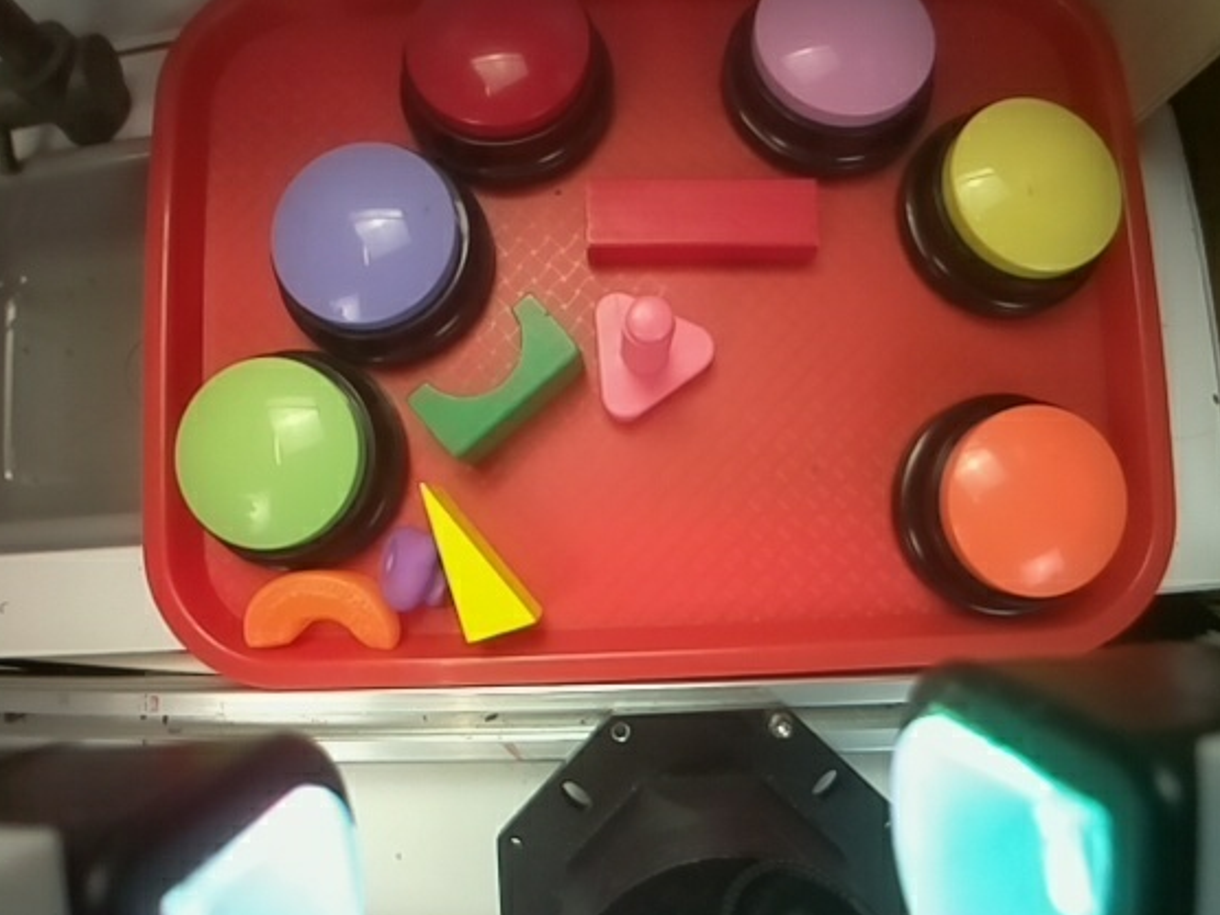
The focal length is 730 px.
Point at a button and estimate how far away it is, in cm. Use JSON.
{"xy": [1030, 170], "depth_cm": 26.9}
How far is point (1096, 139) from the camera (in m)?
0.275
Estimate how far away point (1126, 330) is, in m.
0.293
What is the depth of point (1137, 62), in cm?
28.9
